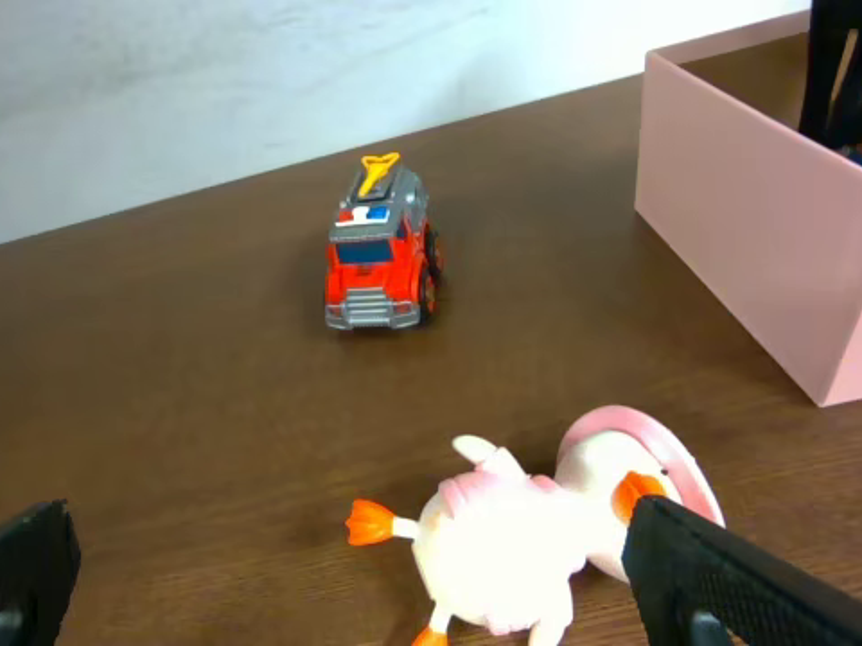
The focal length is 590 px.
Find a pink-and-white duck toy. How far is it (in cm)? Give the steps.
Position in the image: (510, 528)
Edges: (427, 591), (673, 435)
Size in pixels = sqrt((673 - 427)^2 + (591 - 435)^2) = 291 px
Actual size ≈ 10.2 cm
Depth = focal length * actual size / size in pixels = 590 * 10.2 / 291 = 20.7 cm
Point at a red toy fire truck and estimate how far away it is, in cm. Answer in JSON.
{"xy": [383, 275], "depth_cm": 32.6}
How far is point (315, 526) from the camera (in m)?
0.263
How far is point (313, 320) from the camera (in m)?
0.384
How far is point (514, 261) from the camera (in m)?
0.380
